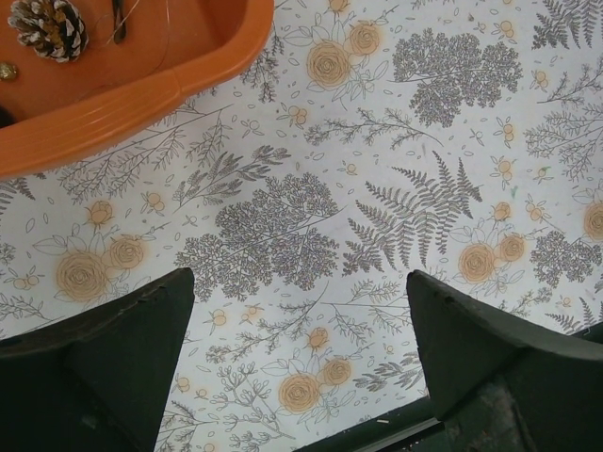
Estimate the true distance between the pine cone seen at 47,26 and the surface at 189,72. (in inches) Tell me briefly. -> Straight line: 5.0in.
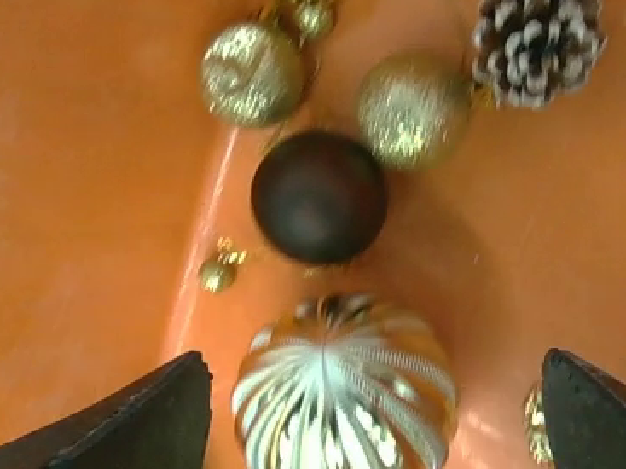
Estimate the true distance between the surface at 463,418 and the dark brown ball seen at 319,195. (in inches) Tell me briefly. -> Straight line: 4.3in.
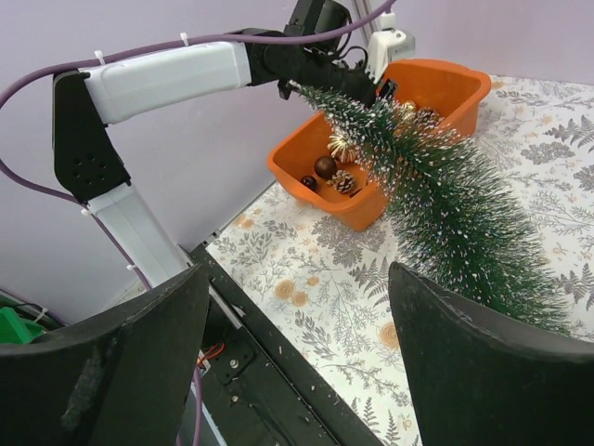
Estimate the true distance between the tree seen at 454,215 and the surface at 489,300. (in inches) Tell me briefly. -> Straight line: 3.2in.
